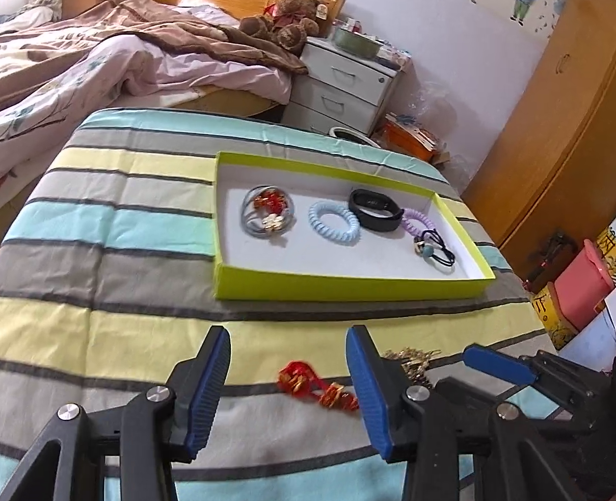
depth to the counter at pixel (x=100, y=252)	19.3 cm.
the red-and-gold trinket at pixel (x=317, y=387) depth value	18.7 cm.
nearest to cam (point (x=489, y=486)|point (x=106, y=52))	Point (x=489, y=486).
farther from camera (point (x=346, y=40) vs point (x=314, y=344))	Point (x=346, y=40).
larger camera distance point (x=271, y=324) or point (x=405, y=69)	Point (x=405, y=69).
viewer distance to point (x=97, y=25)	107.5 cm.
